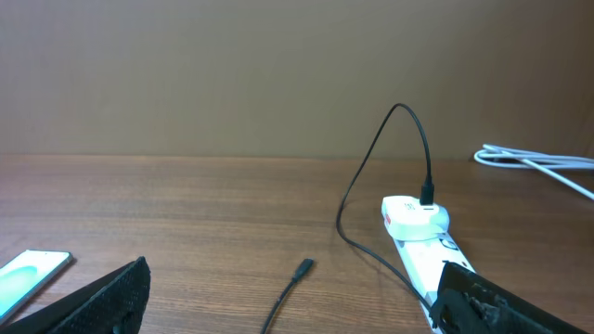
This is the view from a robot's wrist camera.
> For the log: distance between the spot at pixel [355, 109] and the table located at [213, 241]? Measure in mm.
Roughly 363 millimeters
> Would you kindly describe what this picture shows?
Two dark gripper fingers reach in over a brown wooden surface, where a black cable is plugged into a white power strip, with another black cable end, a coiled white cord and a pale flat object nearby.
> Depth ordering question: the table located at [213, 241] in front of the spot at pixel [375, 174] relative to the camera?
Yes
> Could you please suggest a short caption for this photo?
Cables on a wooden tabletop
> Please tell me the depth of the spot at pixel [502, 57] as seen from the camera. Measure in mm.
Roughly 526 millimeters
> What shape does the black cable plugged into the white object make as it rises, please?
A tall, narrow arch
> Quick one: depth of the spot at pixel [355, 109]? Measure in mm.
Roughly 587 millimeters
